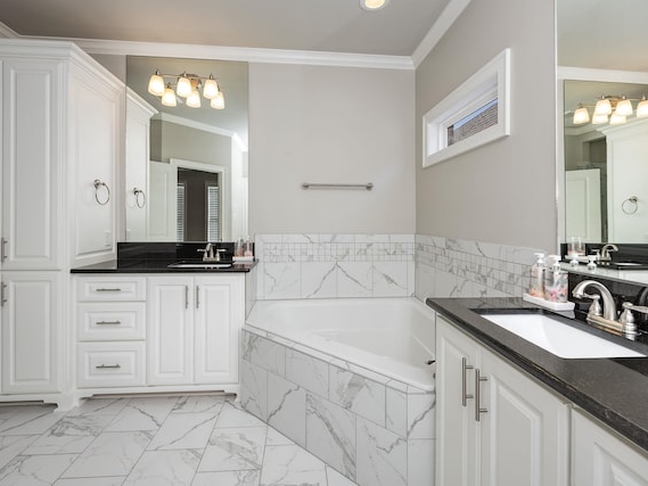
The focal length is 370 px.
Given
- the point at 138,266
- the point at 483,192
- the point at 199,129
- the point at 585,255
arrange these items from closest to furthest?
the point at 585,255, the point at 483,192, the point at 138,266, the point at 199,129

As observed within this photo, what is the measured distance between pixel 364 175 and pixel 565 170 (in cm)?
179

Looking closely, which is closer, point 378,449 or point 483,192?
point 378,449

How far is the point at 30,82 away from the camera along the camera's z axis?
2.25m

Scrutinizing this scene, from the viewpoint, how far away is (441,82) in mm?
2598

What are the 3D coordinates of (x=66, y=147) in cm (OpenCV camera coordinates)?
(-160, -60, 231)

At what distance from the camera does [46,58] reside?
2.25 meters

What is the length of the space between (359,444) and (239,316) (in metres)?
1.14

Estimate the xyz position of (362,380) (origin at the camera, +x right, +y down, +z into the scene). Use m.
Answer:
(0.18, 0.63, 1.68)

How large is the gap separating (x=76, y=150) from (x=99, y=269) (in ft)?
2.58

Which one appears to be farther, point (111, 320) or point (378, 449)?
point (111, 320)

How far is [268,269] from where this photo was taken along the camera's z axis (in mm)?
3058

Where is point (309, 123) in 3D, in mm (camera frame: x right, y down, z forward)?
(-122, -1004, 3069)

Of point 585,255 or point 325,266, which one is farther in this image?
point 325,266

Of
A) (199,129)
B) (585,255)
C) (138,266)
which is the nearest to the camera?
(585,255)

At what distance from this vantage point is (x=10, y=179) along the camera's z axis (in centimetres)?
226

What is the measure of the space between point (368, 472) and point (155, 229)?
2349mm

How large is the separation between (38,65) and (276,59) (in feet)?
5.24

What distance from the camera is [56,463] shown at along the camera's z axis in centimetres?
185

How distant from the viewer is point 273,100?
304 cm

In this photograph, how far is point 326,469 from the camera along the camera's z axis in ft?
5.90

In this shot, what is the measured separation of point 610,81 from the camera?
49.5 inches

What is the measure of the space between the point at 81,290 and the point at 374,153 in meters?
2.38
